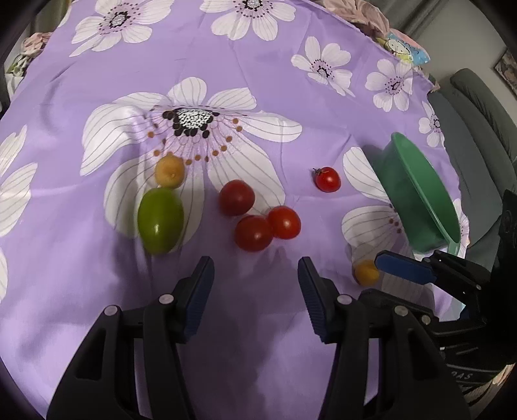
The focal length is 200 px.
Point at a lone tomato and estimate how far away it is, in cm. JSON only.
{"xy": [328, 179], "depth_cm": 20.4}
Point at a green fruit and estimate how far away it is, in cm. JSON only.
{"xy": [158, 220], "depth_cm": 11.1}
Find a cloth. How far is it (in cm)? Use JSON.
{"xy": [258, 339], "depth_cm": 12.1}
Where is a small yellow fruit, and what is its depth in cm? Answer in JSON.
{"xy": [367, 273], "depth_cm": 16.4}
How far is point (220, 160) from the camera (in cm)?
18.2
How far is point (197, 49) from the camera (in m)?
0.280
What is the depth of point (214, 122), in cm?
16.9
